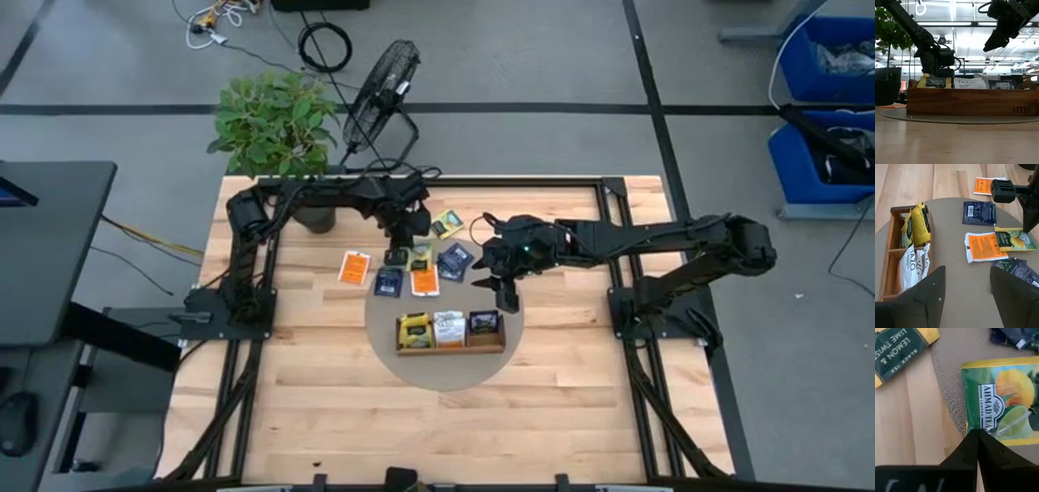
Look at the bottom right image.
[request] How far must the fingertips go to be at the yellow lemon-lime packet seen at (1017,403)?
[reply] The gap from the gripper tips to the yellow lemon-lime packet seen at (1017,403) is around 1.5 inches.
